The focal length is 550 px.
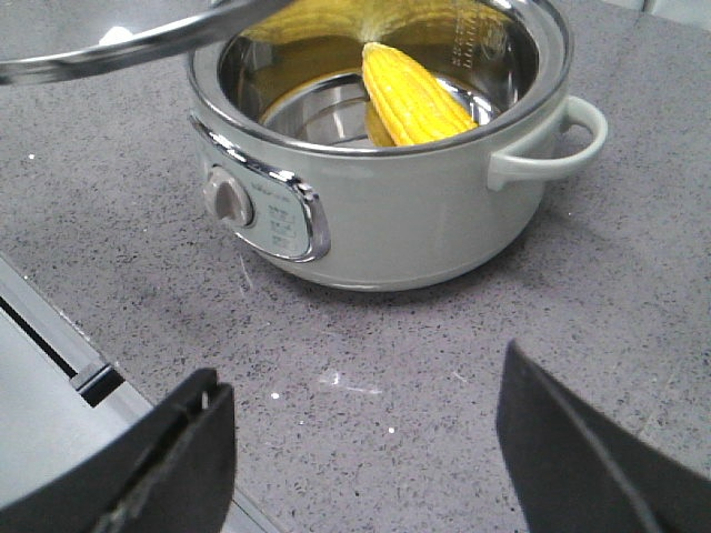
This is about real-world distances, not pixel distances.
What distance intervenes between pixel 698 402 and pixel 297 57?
0.358 metres

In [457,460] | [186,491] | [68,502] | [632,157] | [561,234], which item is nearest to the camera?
[68,502]

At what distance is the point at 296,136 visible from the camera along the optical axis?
44.1cm

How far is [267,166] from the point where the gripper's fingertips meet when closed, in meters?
0.202

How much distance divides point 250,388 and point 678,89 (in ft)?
1.552

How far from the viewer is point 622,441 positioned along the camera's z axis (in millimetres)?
80

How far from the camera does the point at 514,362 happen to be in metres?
0.109

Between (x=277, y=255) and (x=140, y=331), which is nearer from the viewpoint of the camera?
(x=277, y=255)

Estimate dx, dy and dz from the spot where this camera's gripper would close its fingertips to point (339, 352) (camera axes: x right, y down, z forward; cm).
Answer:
(-1.1, 3.2, 23.5)

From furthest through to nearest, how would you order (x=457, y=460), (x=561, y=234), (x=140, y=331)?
(x=561, y=234), (x=140, y=331), (x=457, y=460)

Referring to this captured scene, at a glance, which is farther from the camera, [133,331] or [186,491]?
[133,331]

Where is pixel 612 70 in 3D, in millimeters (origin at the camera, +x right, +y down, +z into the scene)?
(256, -180, 543)

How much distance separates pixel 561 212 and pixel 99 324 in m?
0.346

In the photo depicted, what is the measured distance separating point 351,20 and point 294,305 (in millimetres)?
228

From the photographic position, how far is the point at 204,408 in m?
0.098

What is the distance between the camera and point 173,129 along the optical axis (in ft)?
1.695

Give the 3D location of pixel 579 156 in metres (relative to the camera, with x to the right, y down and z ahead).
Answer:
(0.115, -0.050, 0.279)

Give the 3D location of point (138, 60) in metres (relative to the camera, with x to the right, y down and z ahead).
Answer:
(-0.095, -0.086, 0.245)

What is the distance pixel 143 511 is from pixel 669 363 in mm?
345

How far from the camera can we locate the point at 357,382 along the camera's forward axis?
33.8 cm

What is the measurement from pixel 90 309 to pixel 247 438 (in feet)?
0.506

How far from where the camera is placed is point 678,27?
0.589 meters

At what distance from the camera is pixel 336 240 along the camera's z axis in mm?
316

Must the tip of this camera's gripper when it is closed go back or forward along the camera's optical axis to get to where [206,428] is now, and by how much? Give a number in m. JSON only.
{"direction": "back", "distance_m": 0.019}

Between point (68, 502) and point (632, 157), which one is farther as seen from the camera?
point (632, 157)

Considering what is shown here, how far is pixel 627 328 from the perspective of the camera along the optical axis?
1.160ft

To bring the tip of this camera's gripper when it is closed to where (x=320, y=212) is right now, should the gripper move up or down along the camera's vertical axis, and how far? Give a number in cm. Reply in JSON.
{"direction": "up", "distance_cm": 5.4}
